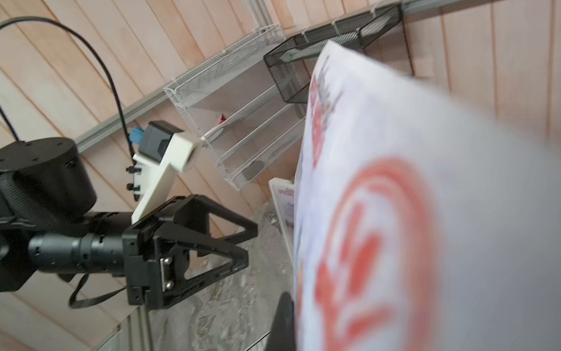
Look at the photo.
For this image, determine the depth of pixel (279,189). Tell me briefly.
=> In this image, the depth of pixel (279,189) is roughly 0.522 metres.
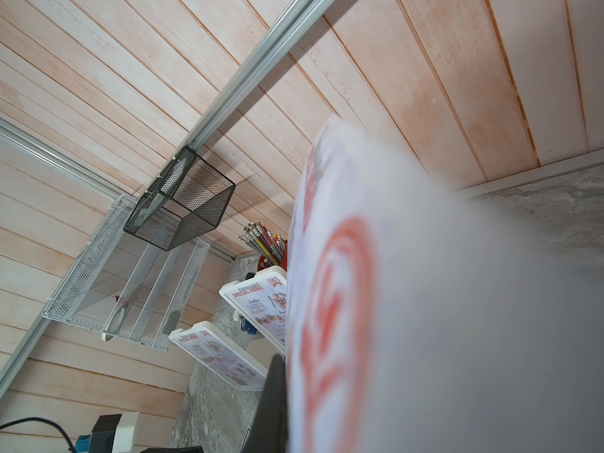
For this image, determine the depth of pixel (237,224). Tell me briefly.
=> In this image, the depth of pixel (237,224) is roughly 0.808 metres.
